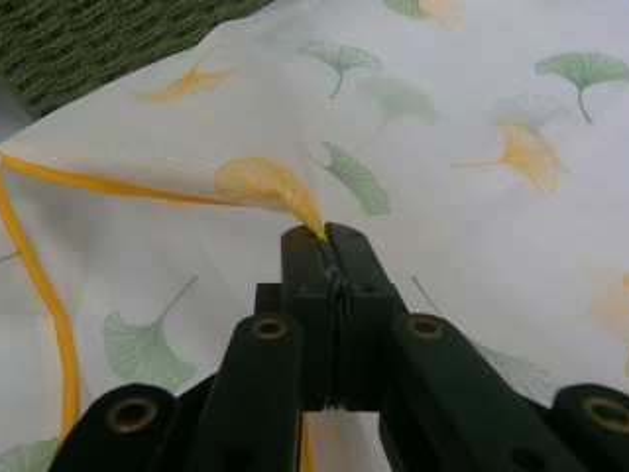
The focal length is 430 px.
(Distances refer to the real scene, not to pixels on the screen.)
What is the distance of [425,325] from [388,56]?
10.27 inches

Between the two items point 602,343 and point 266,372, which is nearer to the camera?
point 266,372

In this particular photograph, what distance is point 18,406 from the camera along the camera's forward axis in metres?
0.195

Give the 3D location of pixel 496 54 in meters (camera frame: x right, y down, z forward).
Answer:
(0.122, -0.123, 0.297)

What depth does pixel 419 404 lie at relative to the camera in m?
0.063

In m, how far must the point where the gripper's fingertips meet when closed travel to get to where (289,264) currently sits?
0.016

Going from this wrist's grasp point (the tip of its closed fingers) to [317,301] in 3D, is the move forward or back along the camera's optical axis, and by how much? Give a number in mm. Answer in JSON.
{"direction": "back", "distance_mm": 29}

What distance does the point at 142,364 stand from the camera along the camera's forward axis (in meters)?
0.204

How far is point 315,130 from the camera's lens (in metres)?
0.267

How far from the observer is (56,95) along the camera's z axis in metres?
0.256

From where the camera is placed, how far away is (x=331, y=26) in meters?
0.308

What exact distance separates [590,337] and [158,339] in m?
0.210

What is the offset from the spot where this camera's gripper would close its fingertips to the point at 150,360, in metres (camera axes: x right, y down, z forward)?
(-0.082, 0.055, 0.092)

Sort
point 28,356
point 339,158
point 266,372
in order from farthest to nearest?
1. point 339,158
2. point 28,356
3. point 266,372

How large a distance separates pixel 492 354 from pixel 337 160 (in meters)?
0.133

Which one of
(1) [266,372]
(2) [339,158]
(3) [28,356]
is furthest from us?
(2) [339,158]

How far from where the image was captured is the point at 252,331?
0.240 ft

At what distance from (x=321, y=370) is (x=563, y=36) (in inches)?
12.66

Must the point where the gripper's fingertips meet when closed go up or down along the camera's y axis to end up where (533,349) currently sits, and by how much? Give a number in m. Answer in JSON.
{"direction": "down", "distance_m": 0.047}

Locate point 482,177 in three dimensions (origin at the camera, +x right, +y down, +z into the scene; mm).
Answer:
(96, -33, 253)

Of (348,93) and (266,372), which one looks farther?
(348,93)

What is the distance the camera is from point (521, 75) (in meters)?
0.288

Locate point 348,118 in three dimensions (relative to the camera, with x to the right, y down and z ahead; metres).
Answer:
(0.021, -0.074, 0.271)

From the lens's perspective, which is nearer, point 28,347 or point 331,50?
point 28,347

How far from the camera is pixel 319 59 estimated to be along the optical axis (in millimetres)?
294

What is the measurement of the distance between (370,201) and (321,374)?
0.171 meters

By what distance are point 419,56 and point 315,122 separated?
0.299ft
